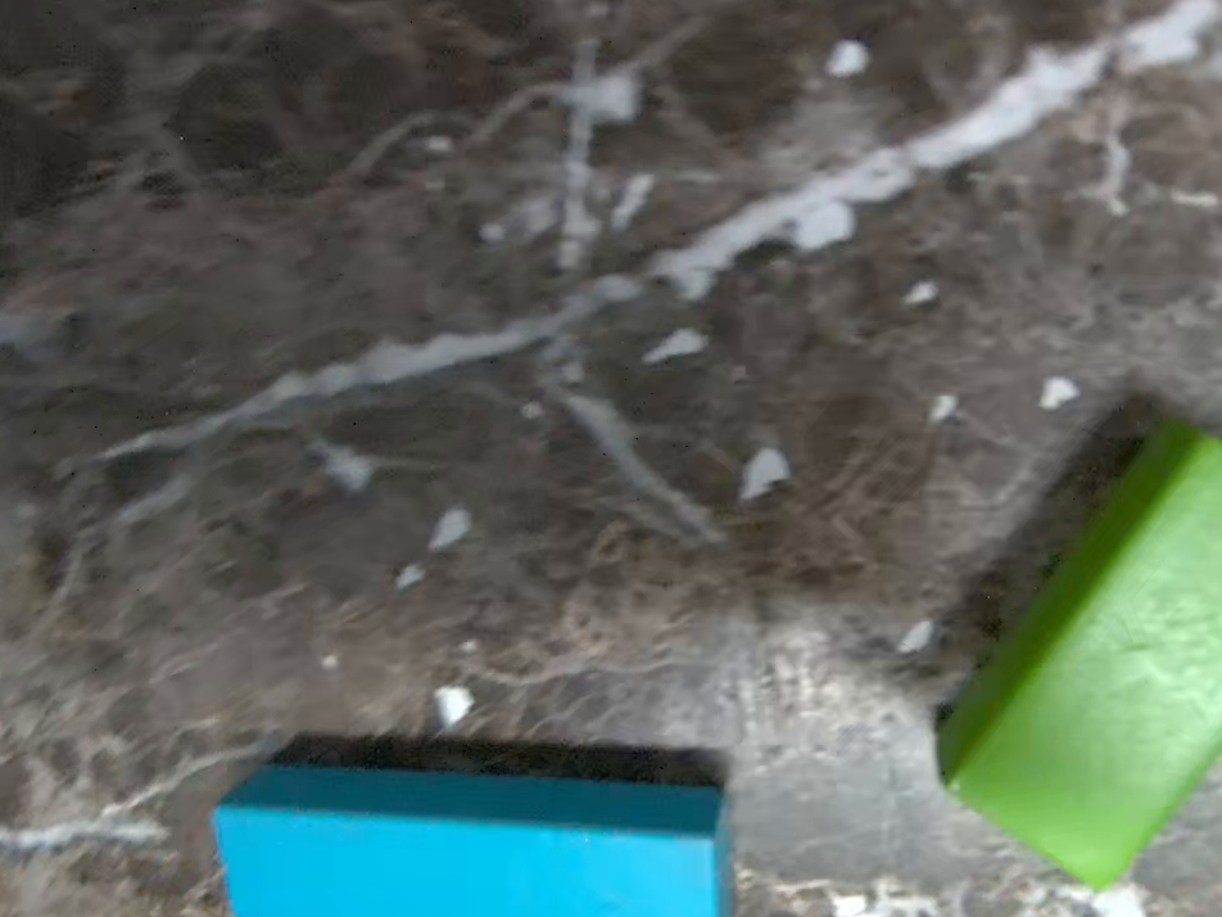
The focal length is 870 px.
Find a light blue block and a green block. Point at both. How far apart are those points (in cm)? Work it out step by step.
Light blue block: at (442, 873), depth ≈ 14.6 cm
Green block: at (1186, 605), depth ≈ 11.6 cm
Difference across the image ≈ 11.9 cm
Depth difference = 14.6 - 11.6 = 3.0 cm
Total distance = √(difference across the image² + depth difference²) = √(11.9² + 3.0²) = 12.3 cm
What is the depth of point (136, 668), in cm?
16.2
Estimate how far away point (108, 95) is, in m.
0.135
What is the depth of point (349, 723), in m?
0.158
